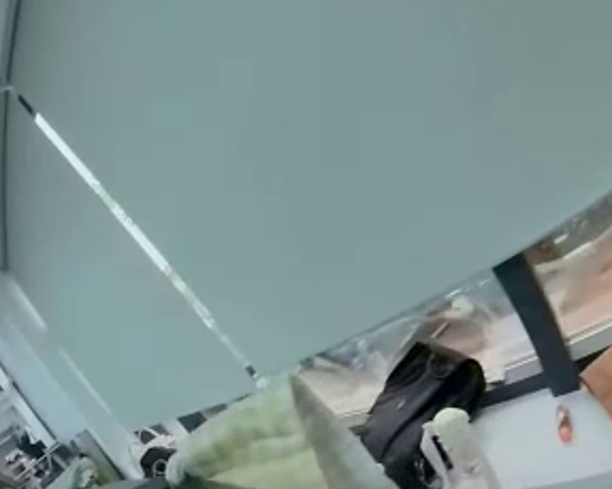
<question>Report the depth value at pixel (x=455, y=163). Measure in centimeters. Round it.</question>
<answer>68</answer>
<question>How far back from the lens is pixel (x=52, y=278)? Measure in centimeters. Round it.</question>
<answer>162</answer>
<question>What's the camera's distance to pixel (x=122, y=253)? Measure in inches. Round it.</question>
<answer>48</answer>
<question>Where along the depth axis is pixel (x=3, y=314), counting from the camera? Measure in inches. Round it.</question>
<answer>74</answer>
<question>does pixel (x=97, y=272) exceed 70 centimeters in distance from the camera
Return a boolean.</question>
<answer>true</answer>
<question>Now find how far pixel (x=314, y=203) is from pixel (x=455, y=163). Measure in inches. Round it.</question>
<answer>12</answer>
